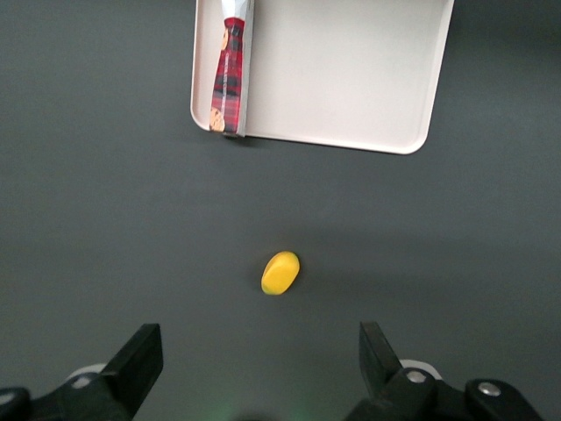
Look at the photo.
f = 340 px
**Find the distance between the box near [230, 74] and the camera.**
~469 mm

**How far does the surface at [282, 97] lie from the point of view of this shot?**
~525 mm

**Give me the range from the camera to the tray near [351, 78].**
~516 mm

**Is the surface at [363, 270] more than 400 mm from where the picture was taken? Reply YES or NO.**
YES

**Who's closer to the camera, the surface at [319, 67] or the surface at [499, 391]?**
the surface at [499, 391]

